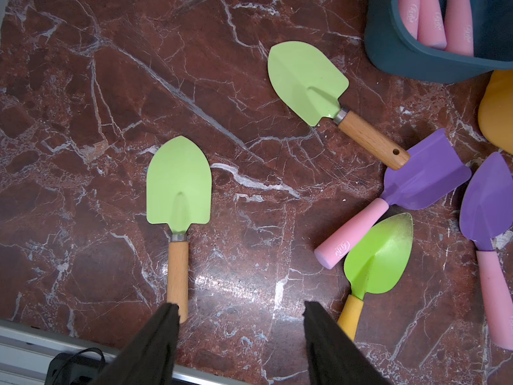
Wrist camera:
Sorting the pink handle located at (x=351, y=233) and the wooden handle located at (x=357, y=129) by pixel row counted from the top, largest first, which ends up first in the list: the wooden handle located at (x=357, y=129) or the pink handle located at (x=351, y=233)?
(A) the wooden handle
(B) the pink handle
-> B
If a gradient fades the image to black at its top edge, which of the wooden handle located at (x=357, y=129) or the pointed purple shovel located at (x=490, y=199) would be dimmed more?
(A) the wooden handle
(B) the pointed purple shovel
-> A
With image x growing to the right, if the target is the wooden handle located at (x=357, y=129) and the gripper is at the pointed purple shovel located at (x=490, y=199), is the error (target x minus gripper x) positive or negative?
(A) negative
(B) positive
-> A
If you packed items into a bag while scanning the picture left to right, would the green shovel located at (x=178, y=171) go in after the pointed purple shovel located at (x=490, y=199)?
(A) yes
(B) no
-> B
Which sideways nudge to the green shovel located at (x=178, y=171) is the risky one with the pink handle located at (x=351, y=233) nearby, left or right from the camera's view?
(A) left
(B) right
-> B
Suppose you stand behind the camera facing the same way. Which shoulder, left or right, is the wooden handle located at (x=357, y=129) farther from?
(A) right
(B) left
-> B
